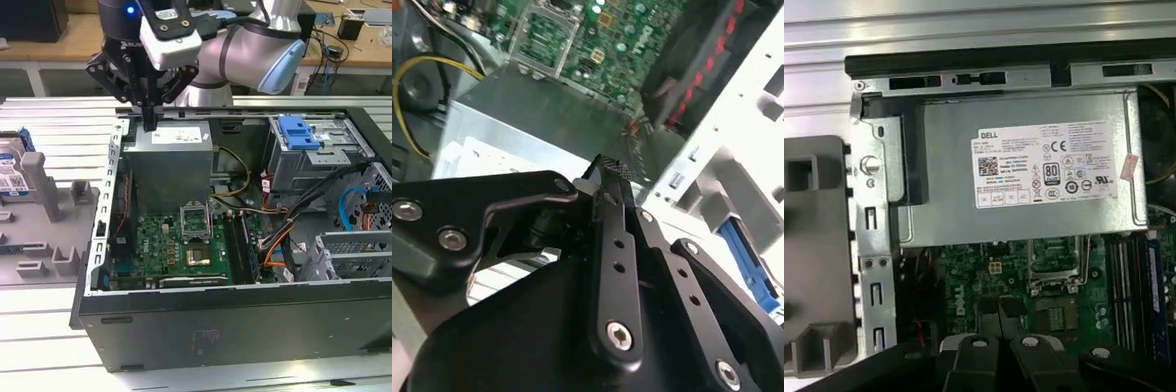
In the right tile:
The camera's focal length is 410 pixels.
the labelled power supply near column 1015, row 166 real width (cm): 8.3
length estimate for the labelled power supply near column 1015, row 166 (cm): 14.3
